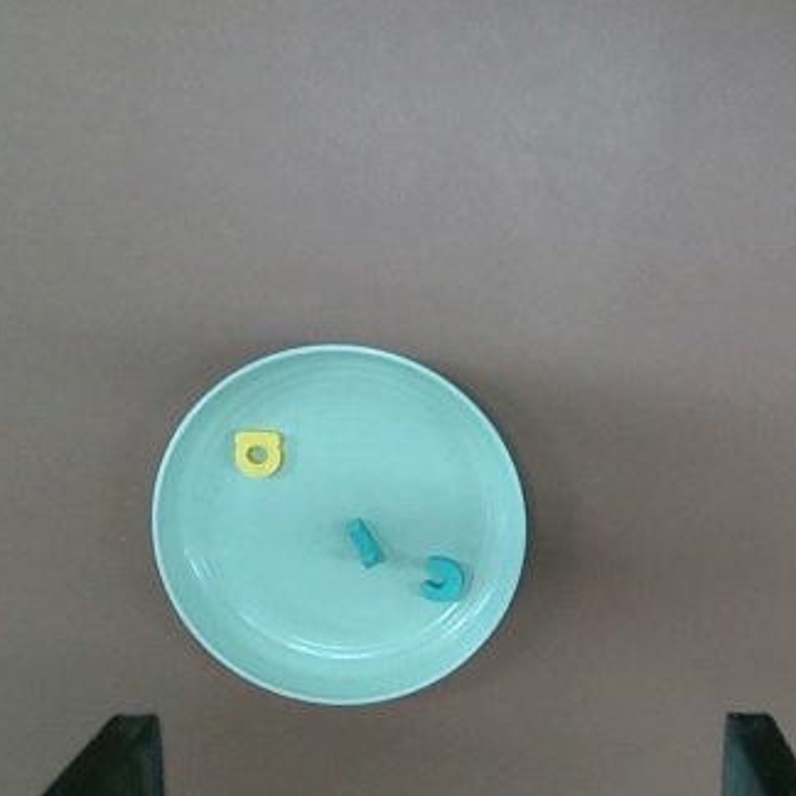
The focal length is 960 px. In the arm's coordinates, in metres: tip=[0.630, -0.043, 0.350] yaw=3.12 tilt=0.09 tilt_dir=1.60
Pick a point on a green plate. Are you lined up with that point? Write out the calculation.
Green plate: at (386, 448)
Where the gripper would land: (483, 370)
Offset right in the image ≈ -0.053 m
Offset up in the image ≈ -0.039 m
Image right, in the arm's axes = (cos(yaw), sin(yaw)) = (cos(3.12), sin(3.12)) = (-1.000, 0.022)
Image up, in the arm's axes = (-sin(yaw), cos(yaw)) = (-0.022, -1.000)
Move = offset right * image right + offset up * image up = -0.053 * (-1.000, 0.022) + (-0.039) * (-0.022, -1.000) = (0.054, 0.038) m
Target = tip + move = (0.630, -0.043) + (0.054, 0.038) = (0.684, -0.005) m
Length of the move = sqrt(0.054^2 + 0.038^2) = 0.066 m
Lined up (within 0.02 m)? 0.066 >= 0.02, so no
